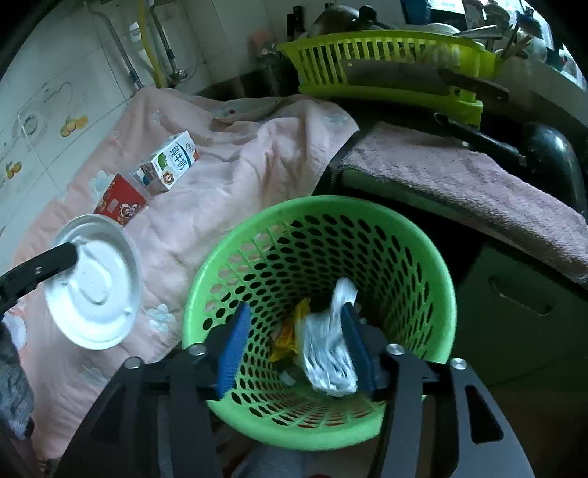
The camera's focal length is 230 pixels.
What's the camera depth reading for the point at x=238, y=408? I'd say 151 millimeters.
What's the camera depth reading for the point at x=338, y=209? I'd say 273 millimeters.
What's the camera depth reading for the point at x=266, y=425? I'd say 134 millimeters.
